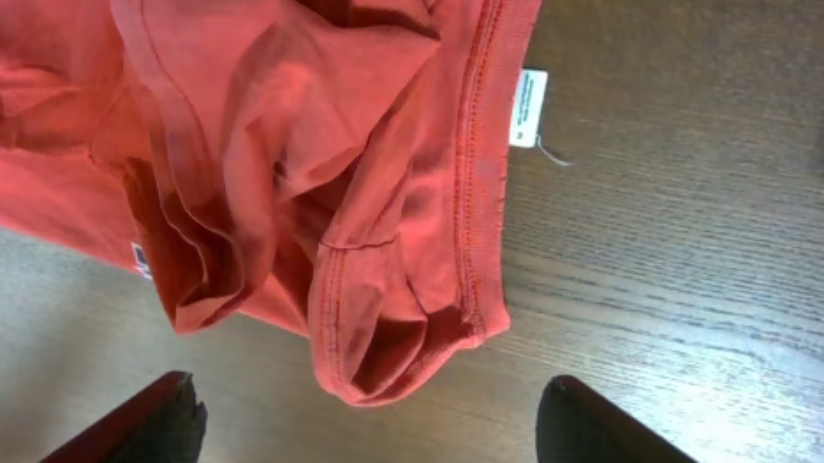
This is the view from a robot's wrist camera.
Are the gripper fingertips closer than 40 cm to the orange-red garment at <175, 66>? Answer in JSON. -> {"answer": true}
